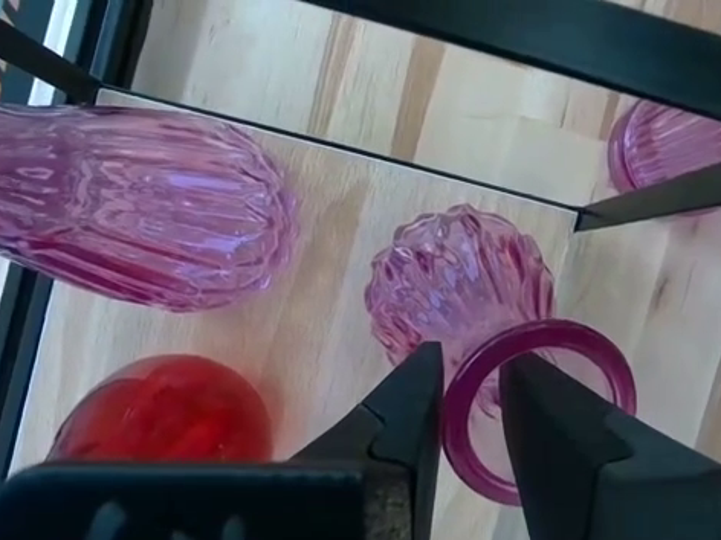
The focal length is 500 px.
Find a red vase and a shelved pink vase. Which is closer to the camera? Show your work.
Red vase: at (176, 411), depth ≈ 15.5 cm
Shelved pink vase: at (132, 199), depth ≈ 12.0 cm
Compare the depths: 12.0 < 15.5
Closer: shelved pink vase
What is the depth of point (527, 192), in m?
0.244
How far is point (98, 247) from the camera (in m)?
0.116
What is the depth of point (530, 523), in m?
0.084
